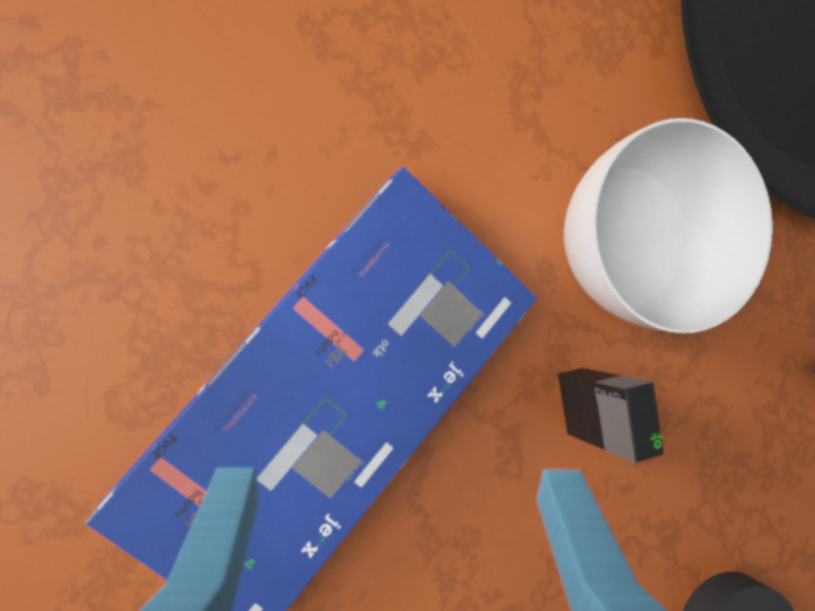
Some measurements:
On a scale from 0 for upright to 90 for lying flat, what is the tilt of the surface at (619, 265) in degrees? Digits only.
90

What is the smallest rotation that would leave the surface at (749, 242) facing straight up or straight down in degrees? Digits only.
84

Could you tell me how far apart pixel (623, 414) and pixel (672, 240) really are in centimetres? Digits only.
12.3

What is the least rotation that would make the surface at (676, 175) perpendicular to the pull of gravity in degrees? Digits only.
64

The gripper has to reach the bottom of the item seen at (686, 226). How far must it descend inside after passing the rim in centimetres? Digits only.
4.4

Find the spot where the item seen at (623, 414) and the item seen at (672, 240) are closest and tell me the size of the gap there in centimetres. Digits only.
2.6

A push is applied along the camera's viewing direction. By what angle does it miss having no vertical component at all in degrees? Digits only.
74

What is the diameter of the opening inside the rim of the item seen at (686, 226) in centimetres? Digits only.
10.1

